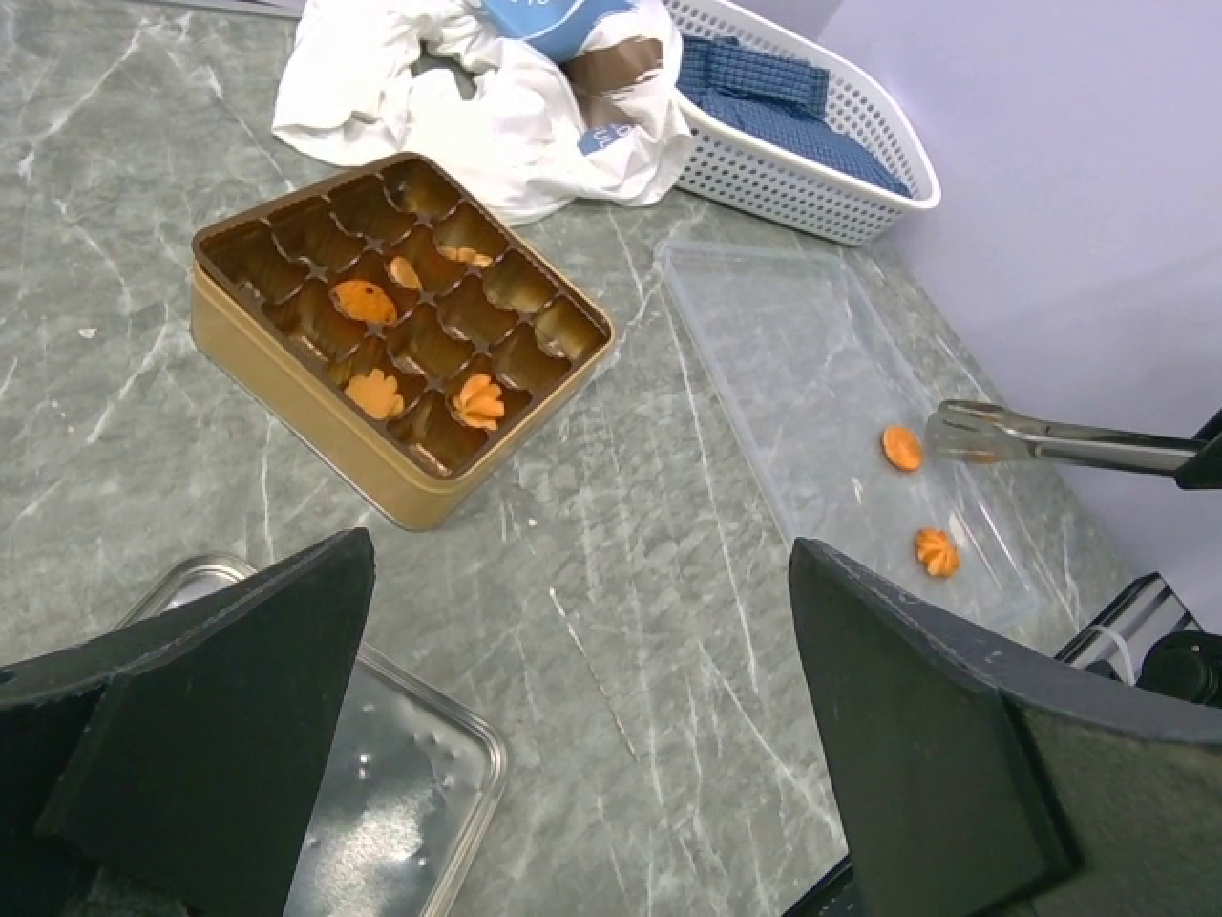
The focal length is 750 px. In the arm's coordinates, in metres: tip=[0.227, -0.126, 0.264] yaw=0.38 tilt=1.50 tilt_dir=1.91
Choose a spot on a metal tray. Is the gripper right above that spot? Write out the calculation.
Metal tray: pixel (430, 767)
Spot straight below the gripper: (351, 788)
Error right in the picture ≈ 0.035 m
Error up in the picture ≈ 0.014 m
Picture right, in the arm's axes = (cos(yaw), sin(yaw)) = (cos(0.38), sin(0.38)) = (0.929, 0.371)
Picture up, in the arm's axes = (-sin(yaw), cos(yaw)) = (-0.371, 0.929)
Move = error right × picture right + error up × picture up = 0.035 × (0.929, 0.371) + 0.014 × (-0.371, 0.929) = (0.027, 0.026) m
Goal = tip + move = (0.227, -0.126) + (0.027, 0.026) = (0.254, -0.100) m
Distance to move = √(0.027² + 0.026²) = 0.037 m
Lined up (within 0.02 m)? 0.037 ≥ 0.02, so no
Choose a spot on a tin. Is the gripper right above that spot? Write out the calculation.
Tin: pixel (308, 409)
Spot straight below the gripper: (351, 788)
Error right in the picture ≈ -0.062 m
Error up in the picture ≈ 0.172 m
Picture right, in the arm's axes = (cos(yaw), sin(yaw)) = (cos(0.38), sin(0.38)) = (0.929, 0.371)
Picture up, in the arm's axes = (-sin(yaw), cos(yaw)) = (-0.371, 0.929)
Move = error right × picture right + error up × picture up = -0.062 × (0.929, 0.371) + 0.172 × (-0.371, 0.929) = (-0.121, 0.137) m
Goal = tip + move = (0.227, -0.126) + (-0.121, 0.137) = (0.106, 0.011) m
Distance to move = √((-0.121)² + 0.137²) = 0.183 m
Lined up (within 0.02 m)? 0.183 ≥ 0.02, so no
